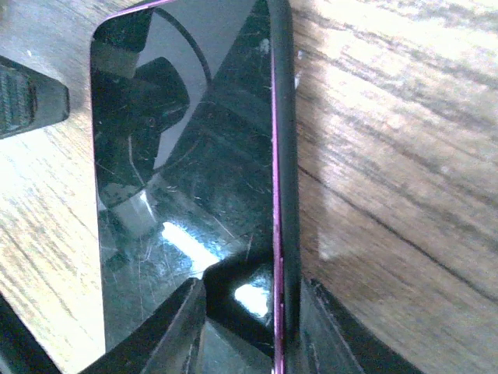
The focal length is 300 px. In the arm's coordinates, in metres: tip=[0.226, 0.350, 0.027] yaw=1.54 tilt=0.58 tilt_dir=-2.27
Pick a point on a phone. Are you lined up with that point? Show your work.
Phone: at (192, 75)
Where the gripper would land: (252, 296)
Offset right in the image ≈ -0.020 m
Offset up in the image ≈ 0.068 m
Image right, in the arm's axes = (cos(yaw), sin(yaw)) = (cos(1.54), sin(1.54)) = (0.031, 1.000)
Image up, in the arm's axes = (-sin(yaw), cos(yaw)) = (-1.000, 0.031)
Move = offset right × image right + offset up × image up = -0.020 × (0.031, 1.000) + 0.068 × (-1.000, 0.031) = (-0.069, -0.018) m
Target = tip + move = (0.226, 0.350) + (-0.069, -0.018) = (0.157, 0.332) m
Distance to move = √((-0.069)² + (-0.018)²) = 0.071 m
Lined up (within 0.02 m)? 0.071 ≥ 0.02, so no
